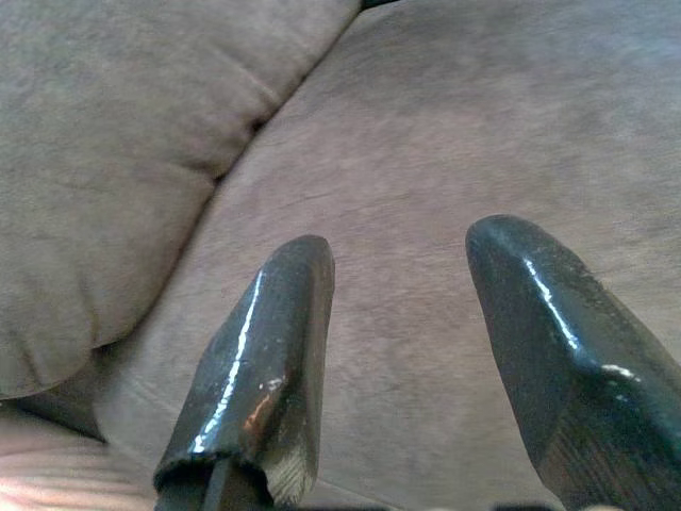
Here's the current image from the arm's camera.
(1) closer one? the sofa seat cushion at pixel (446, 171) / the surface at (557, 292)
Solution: the surface at (557, 292)
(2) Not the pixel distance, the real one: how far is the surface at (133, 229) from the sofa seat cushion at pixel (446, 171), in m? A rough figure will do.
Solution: around 0.16 m
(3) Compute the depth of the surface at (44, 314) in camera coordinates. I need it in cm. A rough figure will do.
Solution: around 18 cm
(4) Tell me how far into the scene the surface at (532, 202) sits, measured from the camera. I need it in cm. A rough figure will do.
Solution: around 20 cm
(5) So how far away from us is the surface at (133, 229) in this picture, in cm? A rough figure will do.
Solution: around 20 cm
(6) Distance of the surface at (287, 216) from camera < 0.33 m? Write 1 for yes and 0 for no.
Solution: 1
